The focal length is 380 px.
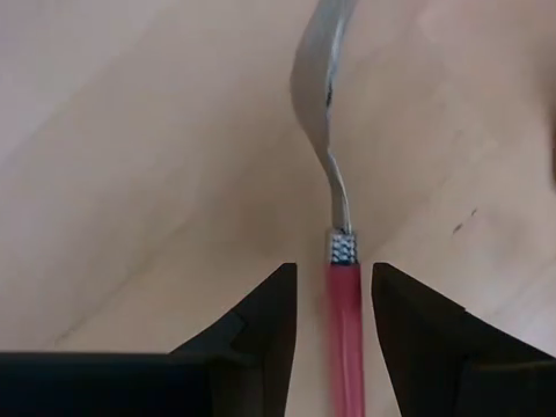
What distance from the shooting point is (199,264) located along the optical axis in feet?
0.387

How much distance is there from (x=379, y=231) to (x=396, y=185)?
0.016 m

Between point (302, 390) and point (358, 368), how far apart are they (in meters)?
0.023

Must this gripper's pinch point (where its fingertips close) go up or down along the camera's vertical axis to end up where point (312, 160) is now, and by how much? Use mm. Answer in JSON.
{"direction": "up", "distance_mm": 35}

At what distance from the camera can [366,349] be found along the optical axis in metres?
0.128

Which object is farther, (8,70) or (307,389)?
(307,389)

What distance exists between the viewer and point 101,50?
104mm

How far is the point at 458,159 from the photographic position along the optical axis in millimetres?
118

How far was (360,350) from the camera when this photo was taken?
12.0cm

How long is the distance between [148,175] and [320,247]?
0.185 feet

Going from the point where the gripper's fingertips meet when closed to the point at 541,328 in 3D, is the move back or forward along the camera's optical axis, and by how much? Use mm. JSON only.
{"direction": "forward", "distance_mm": 24}

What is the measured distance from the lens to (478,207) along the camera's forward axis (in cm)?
12.2

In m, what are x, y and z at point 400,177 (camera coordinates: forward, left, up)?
(0.118, -0.039, 0.010)

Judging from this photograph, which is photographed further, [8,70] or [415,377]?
[8,70]

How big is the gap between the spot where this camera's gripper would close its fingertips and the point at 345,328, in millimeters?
19

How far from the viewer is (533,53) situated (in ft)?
0.371

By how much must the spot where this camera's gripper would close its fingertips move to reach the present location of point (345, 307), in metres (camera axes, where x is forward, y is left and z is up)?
(0.006, -0.005, -0.011)

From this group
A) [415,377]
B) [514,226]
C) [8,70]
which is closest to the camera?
[415,377]

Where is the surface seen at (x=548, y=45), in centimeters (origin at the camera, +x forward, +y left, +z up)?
(11.3, -8.5, 5.1)

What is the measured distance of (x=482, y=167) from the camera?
11.9 centimetres

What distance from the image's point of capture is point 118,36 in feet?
0.340

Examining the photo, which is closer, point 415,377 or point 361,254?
point 415,377

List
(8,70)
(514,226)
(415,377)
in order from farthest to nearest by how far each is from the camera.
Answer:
1. (514,226)
2. (8,70)
3. (415,377)

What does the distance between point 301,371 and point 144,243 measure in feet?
0.222

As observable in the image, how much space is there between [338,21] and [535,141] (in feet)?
0.249

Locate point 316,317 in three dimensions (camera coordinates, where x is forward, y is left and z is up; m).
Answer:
(0.125, -0.013, -0.037)

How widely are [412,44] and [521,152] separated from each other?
0.051 meters
